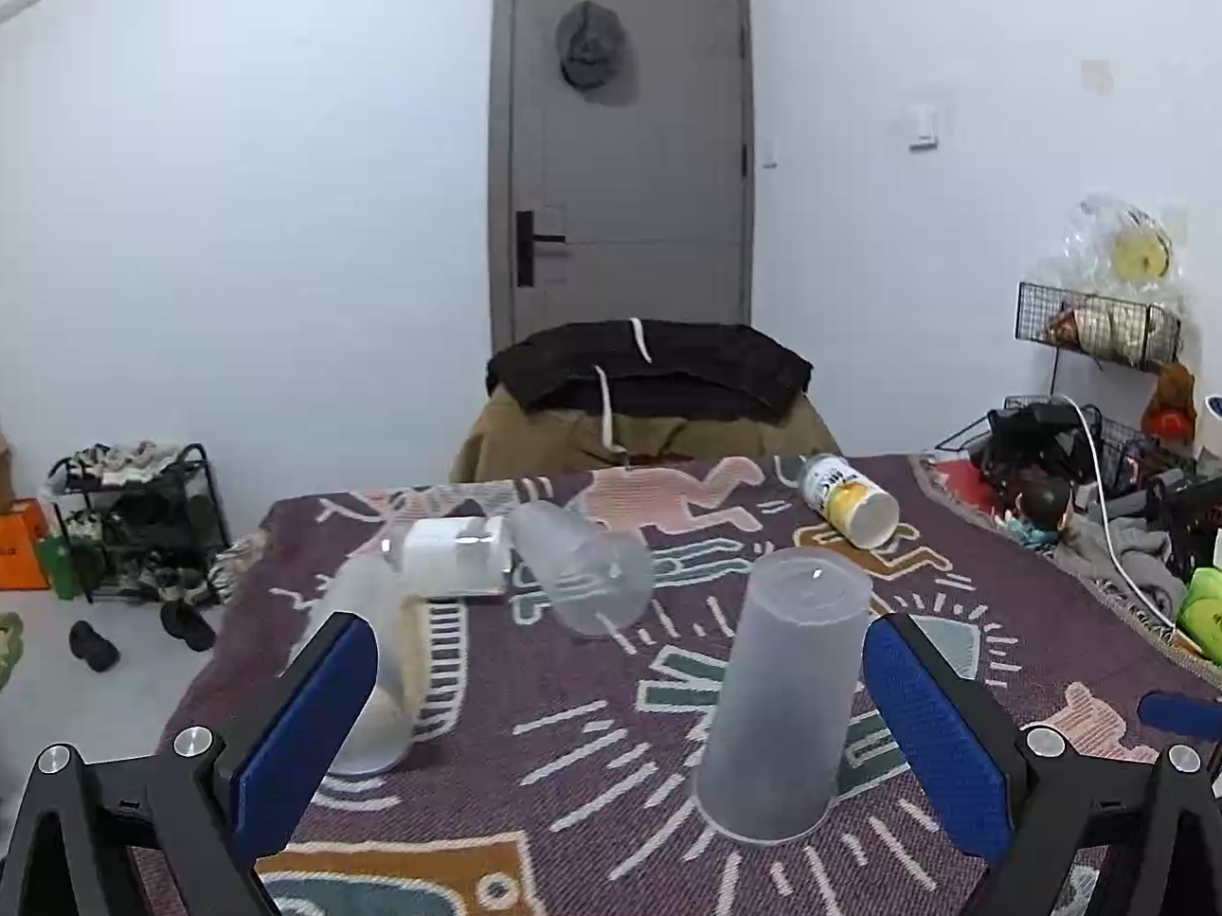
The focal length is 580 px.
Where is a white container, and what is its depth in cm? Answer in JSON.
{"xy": [835, 486], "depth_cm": 57.3}
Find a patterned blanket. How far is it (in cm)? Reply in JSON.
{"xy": [534, 853], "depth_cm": 24.6}
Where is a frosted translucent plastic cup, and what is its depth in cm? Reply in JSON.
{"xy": [765, 781], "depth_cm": 24.2}
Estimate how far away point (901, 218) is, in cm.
117.8
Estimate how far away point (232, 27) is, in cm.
117.8
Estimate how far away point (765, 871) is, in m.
0.232
